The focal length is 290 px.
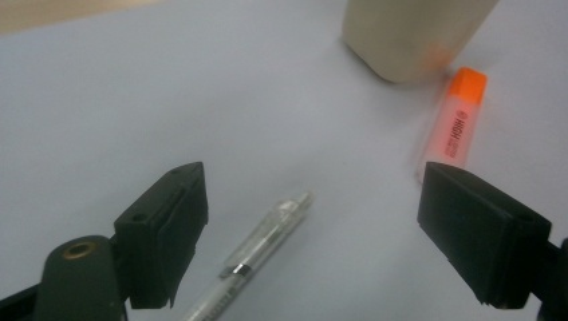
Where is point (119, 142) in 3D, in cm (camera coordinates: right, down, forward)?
(-10.1, -1.1, 17.9)

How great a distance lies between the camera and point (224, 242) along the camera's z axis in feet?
0.503

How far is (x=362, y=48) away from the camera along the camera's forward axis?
226 millimetres

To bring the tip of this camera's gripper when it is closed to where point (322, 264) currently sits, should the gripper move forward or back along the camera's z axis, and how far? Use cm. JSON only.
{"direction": "forward", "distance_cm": 4.0}

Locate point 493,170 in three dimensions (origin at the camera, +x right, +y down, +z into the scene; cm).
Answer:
(14.3, 0.7, 19.6)

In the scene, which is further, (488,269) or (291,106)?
(291,106)

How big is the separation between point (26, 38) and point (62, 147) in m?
0.114

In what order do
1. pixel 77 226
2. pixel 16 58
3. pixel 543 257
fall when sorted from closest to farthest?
pixel 543 257 → pixel 77 226 → pixel 16 58

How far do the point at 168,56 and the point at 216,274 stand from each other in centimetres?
16.8

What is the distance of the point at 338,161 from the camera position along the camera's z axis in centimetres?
18.8

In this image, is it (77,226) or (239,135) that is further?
(239,135)

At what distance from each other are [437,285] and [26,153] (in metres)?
0.244

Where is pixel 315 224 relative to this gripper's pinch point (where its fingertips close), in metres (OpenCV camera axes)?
(0.008, 0.030, 0.052)

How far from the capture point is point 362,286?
0.487ft

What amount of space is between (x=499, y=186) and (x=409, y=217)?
0.234 feet

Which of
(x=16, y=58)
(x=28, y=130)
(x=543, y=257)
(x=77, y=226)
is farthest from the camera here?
(x=16, y=58)

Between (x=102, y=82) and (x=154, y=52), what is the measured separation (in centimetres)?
4.5

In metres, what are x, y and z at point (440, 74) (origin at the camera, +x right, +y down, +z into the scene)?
(0.133, -0.073, 0.244)

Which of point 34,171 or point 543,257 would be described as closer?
point 543,257

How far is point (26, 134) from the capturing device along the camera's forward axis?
0.576 ft

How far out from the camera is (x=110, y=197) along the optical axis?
0.160 m

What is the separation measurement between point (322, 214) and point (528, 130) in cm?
18.1

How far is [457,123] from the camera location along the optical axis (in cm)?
19.6

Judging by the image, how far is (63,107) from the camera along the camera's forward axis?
18.8 centimetres

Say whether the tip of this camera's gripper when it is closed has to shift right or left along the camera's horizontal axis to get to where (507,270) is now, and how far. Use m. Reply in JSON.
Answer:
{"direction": "right", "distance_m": 0.041}

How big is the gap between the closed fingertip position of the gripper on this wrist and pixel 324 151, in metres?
0.081

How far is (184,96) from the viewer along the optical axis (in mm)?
203
